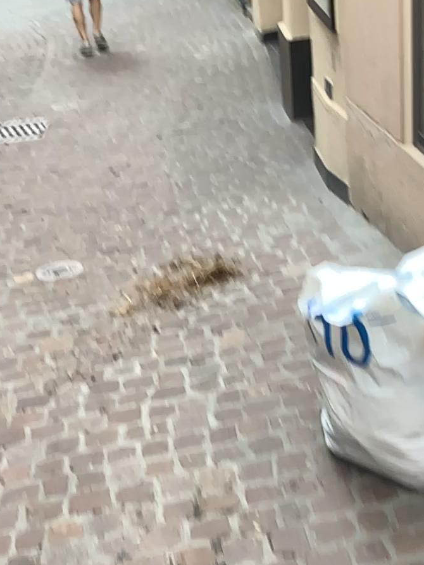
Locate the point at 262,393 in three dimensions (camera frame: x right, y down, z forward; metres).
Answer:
(0.16, 0.34, 3.13)

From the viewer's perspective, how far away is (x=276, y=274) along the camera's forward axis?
4.07 metres

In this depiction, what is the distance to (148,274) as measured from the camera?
428 cm

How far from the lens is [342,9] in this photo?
3845mm

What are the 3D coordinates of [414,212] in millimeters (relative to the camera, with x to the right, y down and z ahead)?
(752, -258, 3771)

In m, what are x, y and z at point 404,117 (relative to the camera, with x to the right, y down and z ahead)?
(0.72, -0.61, 3.79)

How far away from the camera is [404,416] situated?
7.41 feet

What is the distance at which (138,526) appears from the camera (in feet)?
8.43

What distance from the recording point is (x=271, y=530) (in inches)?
97.0

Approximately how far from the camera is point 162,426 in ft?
9.94

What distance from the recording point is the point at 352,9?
379 cm

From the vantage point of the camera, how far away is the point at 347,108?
4.06m
